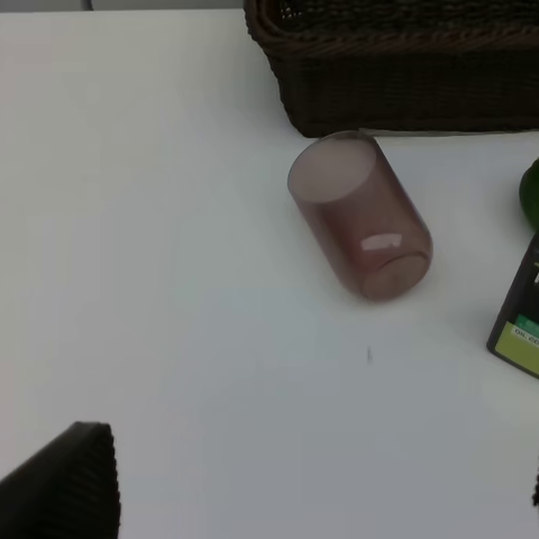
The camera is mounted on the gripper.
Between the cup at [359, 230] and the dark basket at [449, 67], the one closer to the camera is the cup.
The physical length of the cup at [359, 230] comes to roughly 11.2 cm.
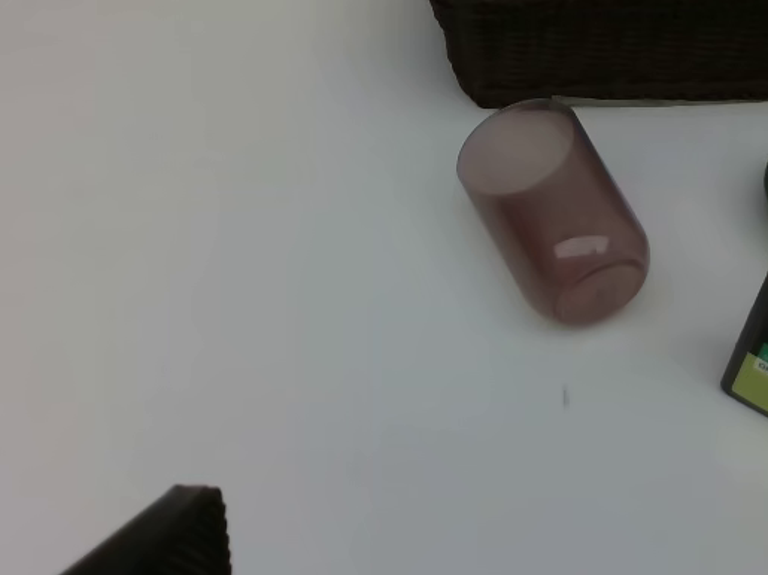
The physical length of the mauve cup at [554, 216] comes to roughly 11.3 cm.
